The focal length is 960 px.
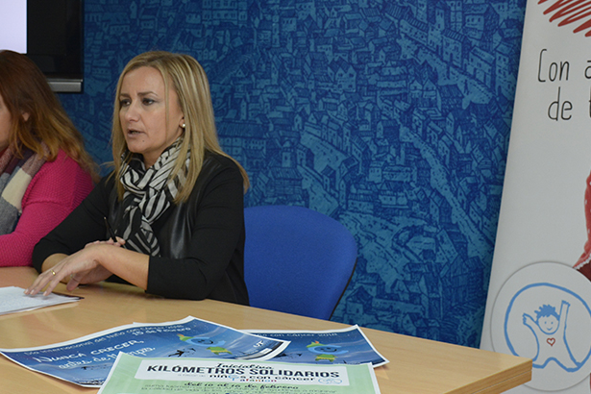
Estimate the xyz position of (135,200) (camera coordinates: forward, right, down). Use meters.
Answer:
(2.26, -0.38, 0.01)

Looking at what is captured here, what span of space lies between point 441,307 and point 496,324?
27cm

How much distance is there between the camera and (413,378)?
1499 millimetres

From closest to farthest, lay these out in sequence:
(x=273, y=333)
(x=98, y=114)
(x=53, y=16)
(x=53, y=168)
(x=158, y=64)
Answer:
(x=273, y=333) → (x=158, y=64) → (x=53, y=168) → (x=53, y=16) → (x=98, y=114)

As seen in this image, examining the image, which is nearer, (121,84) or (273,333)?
(273,333)

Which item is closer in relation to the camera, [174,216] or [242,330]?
[242,330]

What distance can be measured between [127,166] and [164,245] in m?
0.22

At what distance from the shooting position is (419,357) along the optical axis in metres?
1.63

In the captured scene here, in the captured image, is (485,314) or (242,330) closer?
(242,330)

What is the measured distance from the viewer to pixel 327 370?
1470 millimetres

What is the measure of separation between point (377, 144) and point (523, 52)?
0.59m

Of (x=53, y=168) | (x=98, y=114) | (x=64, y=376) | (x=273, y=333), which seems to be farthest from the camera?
(x=98, y=114)

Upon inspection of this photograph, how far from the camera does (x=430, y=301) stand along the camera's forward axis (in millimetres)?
3089

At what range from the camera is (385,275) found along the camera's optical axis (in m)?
3.18

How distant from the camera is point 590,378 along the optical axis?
2.65 metres

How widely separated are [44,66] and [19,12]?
209 mm

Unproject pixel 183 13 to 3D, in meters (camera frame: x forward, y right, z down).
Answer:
(3.59, -0.43, -0.69)

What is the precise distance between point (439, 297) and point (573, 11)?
0.97 metres

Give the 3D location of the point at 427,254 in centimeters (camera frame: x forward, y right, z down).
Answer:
(309, 42, 18)

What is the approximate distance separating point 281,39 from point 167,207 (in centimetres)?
129

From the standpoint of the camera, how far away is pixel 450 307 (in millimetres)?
3056

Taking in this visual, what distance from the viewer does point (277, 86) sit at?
3.37m

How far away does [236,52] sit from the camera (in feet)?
11.4
